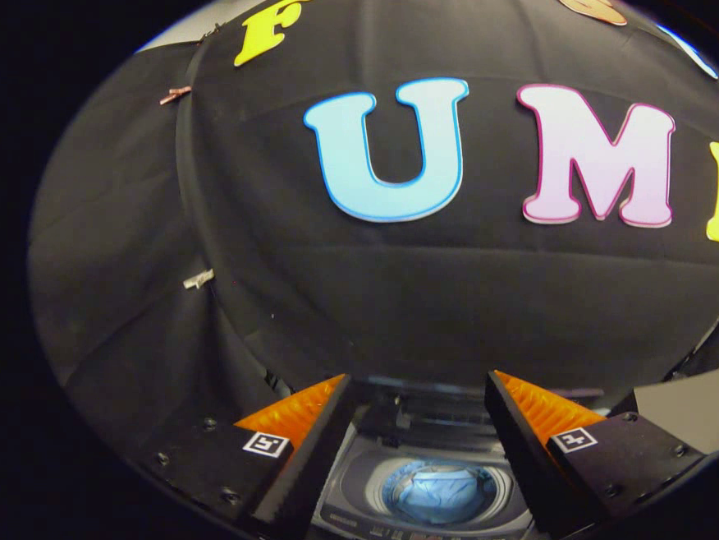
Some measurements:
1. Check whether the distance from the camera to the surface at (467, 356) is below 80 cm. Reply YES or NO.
YES
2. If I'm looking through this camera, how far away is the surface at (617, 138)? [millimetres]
The depth is 257 mm.
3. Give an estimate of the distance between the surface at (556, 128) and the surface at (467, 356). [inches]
Roughly 25.9 in.
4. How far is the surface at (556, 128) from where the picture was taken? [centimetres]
Maybe 31.7 cm.
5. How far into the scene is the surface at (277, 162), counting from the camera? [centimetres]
It's about 59.0 cm away.
